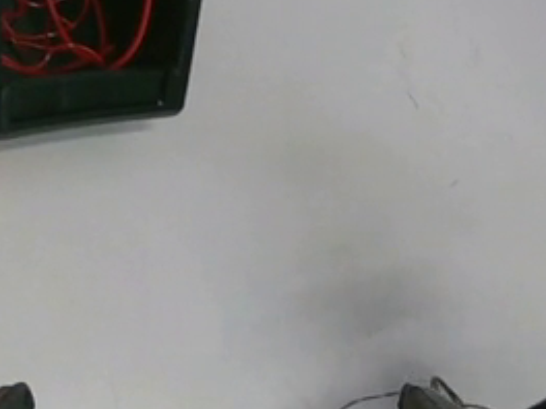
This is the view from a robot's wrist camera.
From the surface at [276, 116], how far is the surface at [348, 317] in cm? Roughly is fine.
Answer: 14
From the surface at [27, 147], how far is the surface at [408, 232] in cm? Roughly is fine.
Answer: 27
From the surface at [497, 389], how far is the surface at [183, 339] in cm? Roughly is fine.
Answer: 24
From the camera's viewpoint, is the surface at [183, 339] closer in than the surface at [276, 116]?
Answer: yes
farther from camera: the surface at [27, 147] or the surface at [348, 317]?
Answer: surface at [348, 317]
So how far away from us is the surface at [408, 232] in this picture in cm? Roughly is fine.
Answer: 56
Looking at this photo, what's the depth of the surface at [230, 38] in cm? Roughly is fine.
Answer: 53
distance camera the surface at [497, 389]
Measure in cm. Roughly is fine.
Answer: 55
